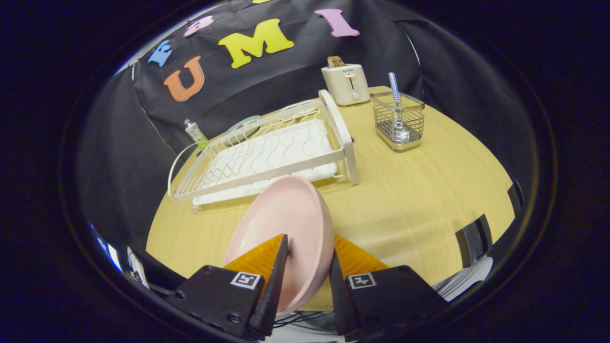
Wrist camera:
Depth of the wooden table at (419, 190) from the viewer? Reply in plain English. About 7.3 in.
Give me the range from the camera to the spot at (272, 243). Reply in plain English. That's 4.8 in.
Estimate the camera's range to the white dish rack at (267, 152). Reply in plain English. Approximately 15.1 in.
Would you say the small tube at (196, 132) is behind the spot at (426, 175), depth-wise, from the camera's view? yes
